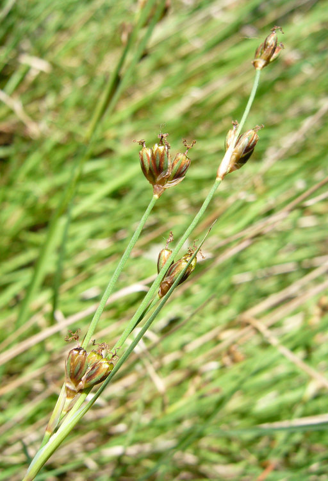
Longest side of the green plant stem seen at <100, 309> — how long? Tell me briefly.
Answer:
Somewhere around 2.1 centimeters.
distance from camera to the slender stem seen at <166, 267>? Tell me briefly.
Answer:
5.2 centimeters, roughly.
